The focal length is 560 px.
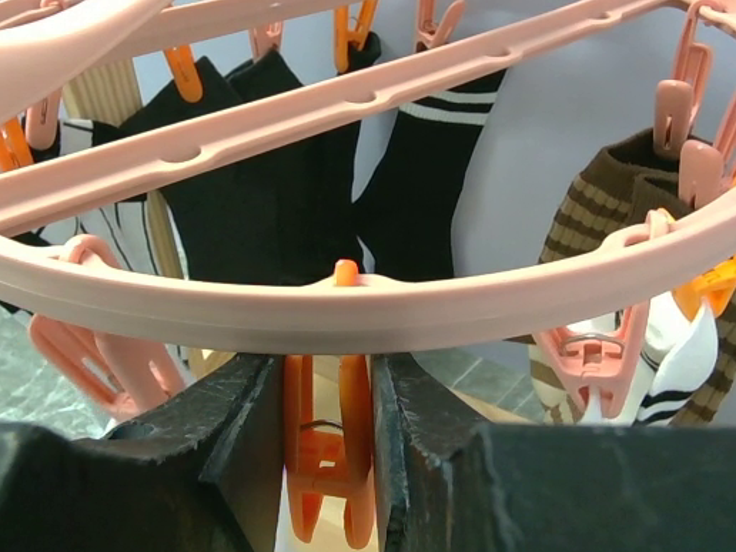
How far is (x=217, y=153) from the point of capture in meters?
0.159

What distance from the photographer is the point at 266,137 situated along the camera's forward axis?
0.164 metres

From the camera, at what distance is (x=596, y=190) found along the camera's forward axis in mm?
292

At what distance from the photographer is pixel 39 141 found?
0.269 metres

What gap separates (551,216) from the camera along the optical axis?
0.455 m

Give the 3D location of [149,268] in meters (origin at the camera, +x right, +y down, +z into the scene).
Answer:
(-0.135, -0.004, 0.341)

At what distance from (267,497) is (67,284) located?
58 mm

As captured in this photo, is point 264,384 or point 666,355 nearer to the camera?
point 264,384

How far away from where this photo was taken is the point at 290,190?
1.328 ft

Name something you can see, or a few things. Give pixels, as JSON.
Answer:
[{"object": "orange clip", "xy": [328, 491]}, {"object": "single round pink hanger", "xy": [311, 310]}]

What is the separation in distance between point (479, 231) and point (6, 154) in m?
0.364

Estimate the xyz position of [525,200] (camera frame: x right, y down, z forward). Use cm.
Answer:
(12.7, -6.1, 45.7)

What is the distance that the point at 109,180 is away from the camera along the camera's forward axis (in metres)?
0.147

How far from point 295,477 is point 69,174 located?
0.096 metres

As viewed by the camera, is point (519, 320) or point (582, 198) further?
point (582, 198)

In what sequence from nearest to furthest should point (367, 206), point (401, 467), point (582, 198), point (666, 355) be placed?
point (401, 467) → point (666, 355) → point (582, 198) → point (367, 206)

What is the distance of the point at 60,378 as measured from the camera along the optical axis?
61.1 cm

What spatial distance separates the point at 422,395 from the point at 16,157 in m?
0.250
